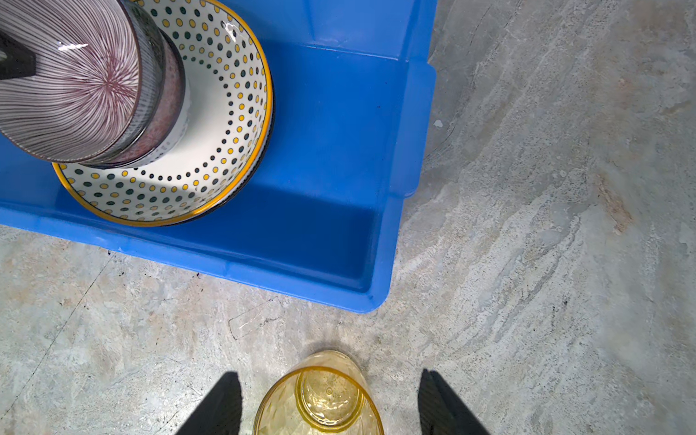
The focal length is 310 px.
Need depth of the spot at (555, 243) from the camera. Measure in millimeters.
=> 298 mm
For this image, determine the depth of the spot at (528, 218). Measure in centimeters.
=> 30.2 cm
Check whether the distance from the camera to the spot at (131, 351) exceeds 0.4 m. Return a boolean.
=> false
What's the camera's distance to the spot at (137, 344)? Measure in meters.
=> 0.293 m
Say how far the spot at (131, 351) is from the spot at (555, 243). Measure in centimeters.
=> 41.1 cm
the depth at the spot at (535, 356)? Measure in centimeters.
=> 28.5 cm
